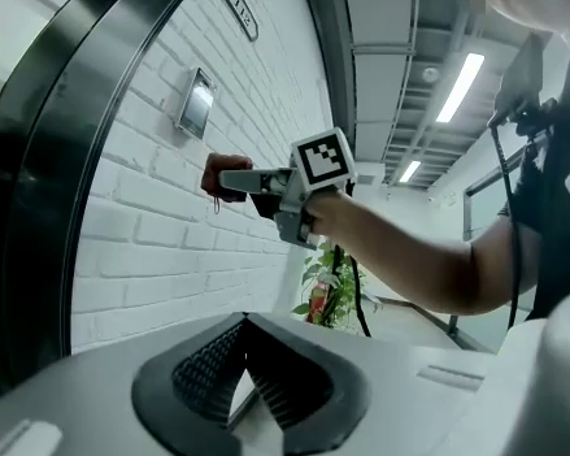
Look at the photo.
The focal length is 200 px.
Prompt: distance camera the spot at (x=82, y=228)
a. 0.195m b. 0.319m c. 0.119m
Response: a

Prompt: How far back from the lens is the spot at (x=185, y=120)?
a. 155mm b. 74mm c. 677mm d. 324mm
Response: d

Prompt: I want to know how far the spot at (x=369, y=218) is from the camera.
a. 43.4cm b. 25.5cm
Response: b

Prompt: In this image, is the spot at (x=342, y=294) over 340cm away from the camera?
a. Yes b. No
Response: b

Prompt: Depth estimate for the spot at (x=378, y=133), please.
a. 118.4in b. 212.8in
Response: a

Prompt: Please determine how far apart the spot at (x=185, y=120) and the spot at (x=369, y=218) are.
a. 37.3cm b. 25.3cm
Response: a

